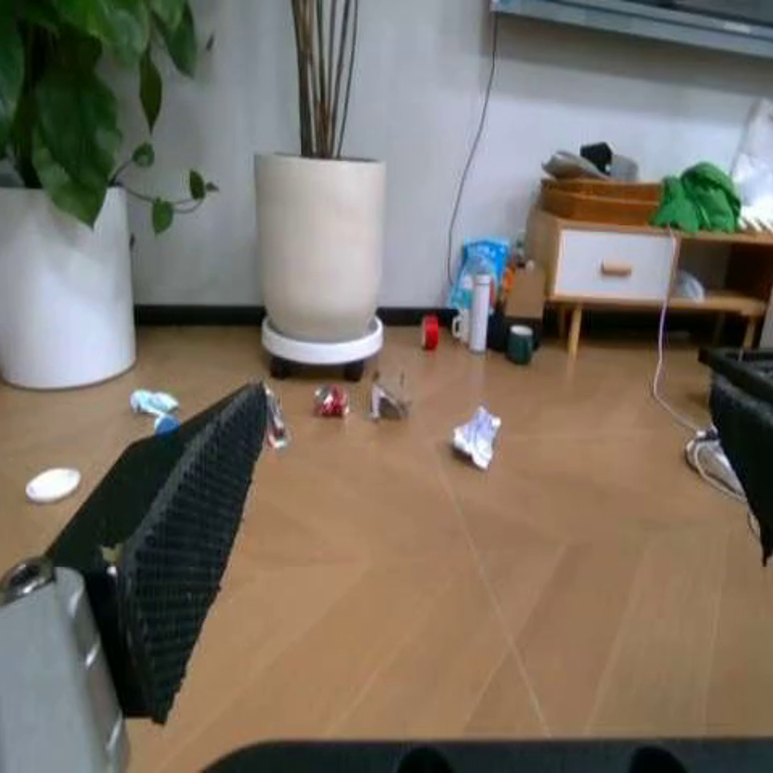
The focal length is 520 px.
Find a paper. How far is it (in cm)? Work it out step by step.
Position in the image: (475, 437)
Endpoints: (462, 458), (497, 417)
Apparent size = sqrt((497 - 462)^2 + (458 - 417)^2) = 54 px
Physical size ≈ 13.5 cm
Depth = focal length * physical size / apparent size = 520 * 13.5 / 54 = 130.0 cm
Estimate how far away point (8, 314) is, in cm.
134.4
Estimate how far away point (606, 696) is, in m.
0.771
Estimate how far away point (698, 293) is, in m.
2.087
